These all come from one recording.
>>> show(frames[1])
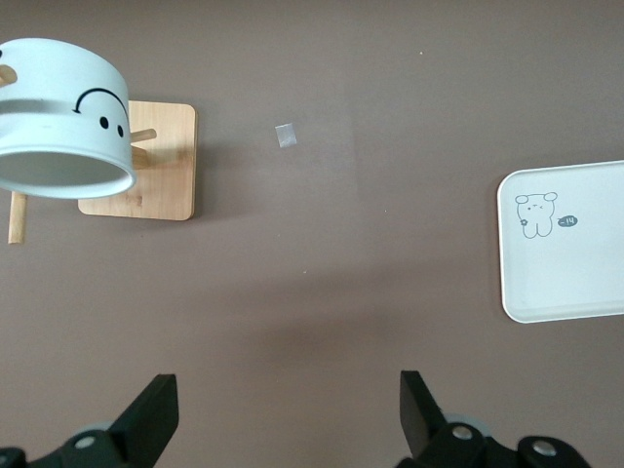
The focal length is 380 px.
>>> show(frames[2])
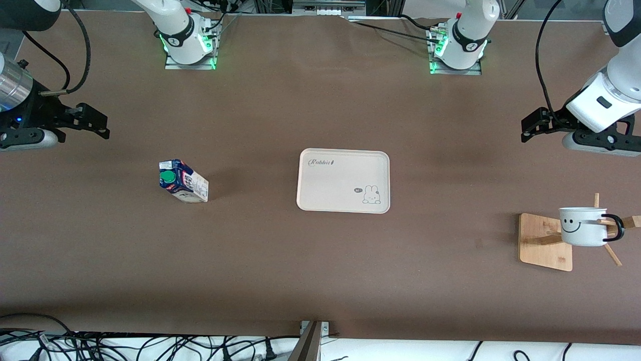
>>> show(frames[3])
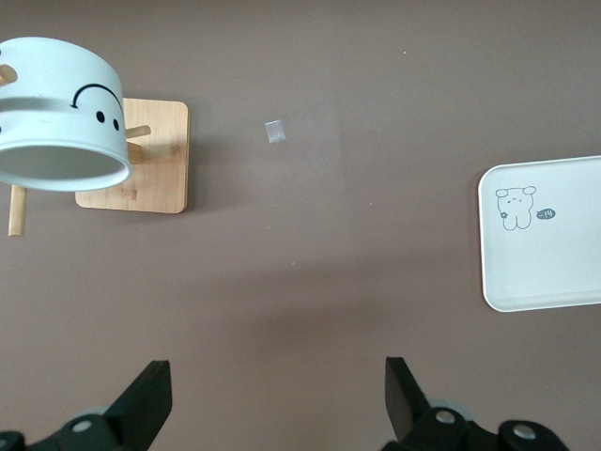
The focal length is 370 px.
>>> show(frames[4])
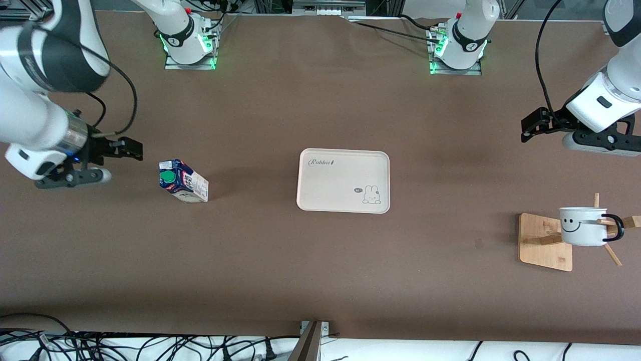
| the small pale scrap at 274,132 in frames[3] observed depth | 53 cm |
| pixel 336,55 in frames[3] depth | 52 cm |
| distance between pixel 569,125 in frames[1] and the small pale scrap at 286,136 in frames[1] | 40 cm |
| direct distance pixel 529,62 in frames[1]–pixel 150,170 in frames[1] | 54 cm |
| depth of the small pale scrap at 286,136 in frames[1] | 53 cm |
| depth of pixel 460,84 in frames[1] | 52 cm |
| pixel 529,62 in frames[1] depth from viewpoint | 52 cm |
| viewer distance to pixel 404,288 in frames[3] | 55 cm |
